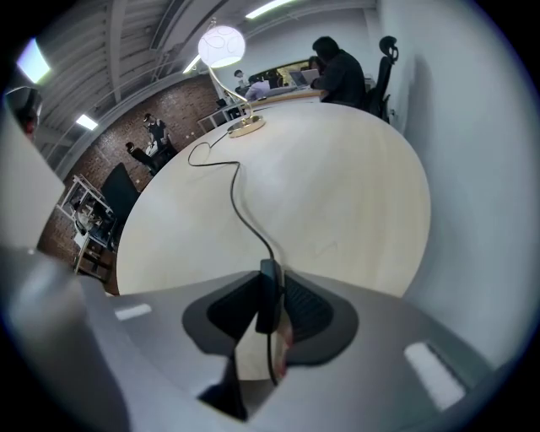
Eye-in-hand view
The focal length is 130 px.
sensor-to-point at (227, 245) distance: 150 millimeters
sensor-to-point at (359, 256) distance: 100 millimeters
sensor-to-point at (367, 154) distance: 175 millimeters
